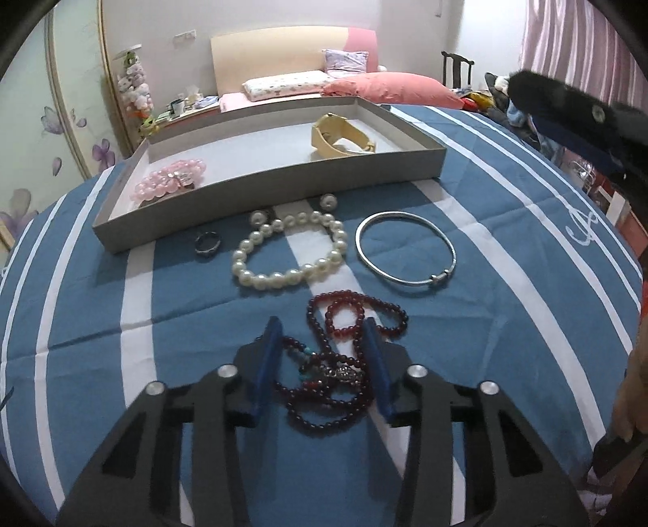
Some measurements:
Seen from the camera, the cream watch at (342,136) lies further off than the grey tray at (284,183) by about 76 millimeters.
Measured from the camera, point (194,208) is 164 millimeters away.
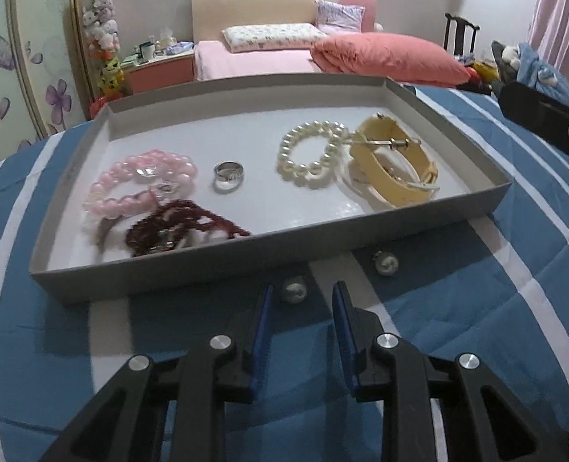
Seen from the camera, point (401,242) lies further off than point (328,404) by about 58 millimeters.
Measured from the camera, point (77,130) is 251 millimeters away.
